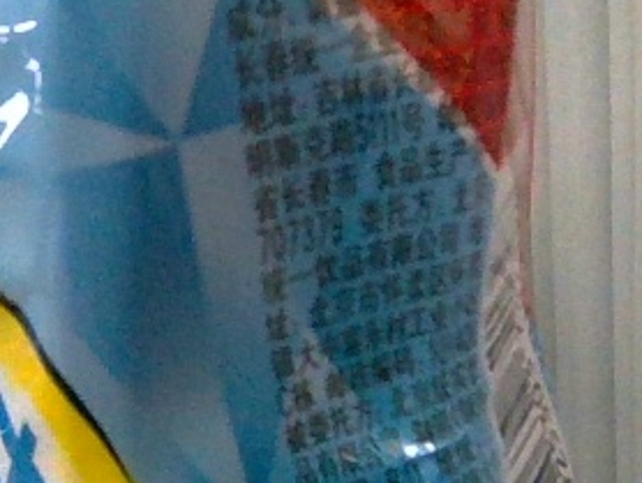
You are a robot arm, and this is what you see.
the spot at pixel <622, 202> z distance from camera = 59.6 centimetres.
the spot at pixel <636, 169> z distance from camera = 57.3 centimetres.
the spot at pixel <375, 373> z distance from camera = 6.3 centimetres.
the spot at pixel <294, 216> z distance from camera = 6.1 centimetres.
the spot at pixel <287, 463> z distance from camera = 6.1 centimetres.
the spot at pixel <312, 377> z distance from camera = 6.2 centimetres.
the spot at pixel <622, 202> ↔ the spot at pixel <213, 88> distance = 57.0 centimetres.
